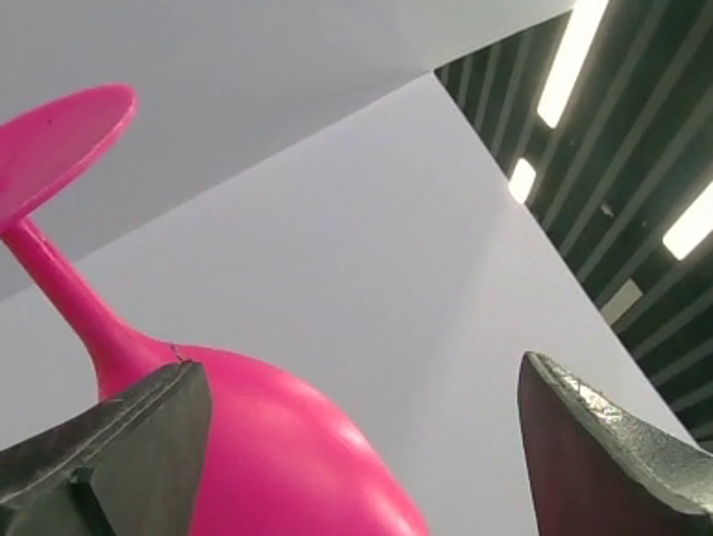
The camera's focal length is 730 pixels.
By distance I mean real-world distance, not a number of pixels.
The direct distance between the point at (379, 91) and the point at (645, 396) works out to 53.9 centimeters.
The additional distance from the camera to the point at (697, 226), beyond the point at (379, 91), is 160.2 centimeters.
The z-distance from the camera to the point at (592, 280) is 355.5 centimeters.
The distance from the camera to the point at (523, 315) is 94.2 centimeters.
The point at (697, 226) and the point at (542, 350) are 197.0 centimeters apart.
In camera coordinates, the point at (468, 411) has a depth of 89.6 centimeters.
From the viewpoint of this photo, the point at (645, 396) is 91.6 centimeters away.
